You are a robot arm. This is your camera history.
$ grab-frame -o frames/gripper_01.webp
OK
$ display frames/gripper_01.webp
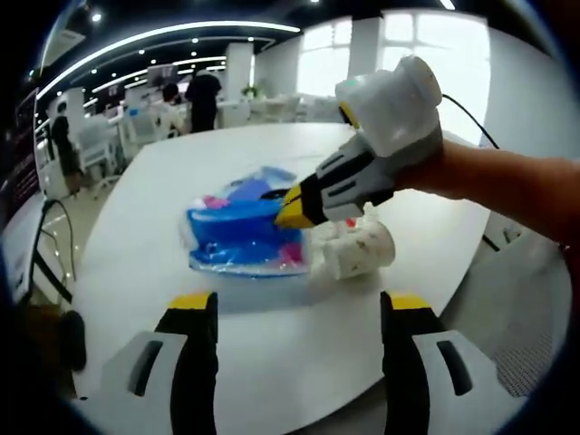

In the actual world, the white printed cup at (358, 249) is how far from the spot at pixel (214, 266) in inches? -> About 6.6 inches
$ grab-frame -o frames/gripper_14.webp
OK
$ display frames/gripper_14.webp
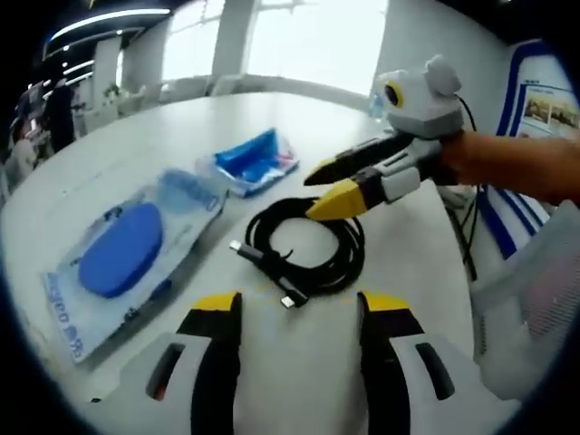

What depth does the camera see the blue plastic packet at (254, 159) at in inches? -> About 9.9 inches
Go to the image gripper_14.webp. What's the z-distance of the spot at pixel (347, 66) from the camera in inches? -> About 64.4 inches
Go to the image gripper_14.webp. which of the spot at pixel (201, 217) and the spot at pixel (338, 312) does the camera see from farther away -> The spot at pixel (201, 217)
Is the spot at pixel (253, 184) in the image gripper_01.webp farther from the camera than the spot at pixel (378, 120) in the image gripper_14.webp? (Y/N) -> N
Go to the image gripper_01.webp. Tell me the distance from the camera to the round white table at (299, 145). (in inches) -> About 29.2 inches
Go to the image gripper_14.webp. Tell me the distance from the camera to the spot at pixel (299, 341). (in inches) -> About 4.1 inches
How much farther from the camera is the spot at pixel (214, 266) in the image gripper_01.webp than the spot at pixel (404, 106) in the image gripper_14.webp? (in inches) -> 1.8 inches
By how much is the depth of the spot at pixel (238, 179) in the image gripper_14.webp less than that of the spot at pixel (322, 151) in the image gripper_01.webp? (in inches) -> 19.4 inches
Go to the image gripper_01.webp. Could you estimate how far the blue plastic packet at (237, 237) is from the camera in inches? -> About 8.0 inches
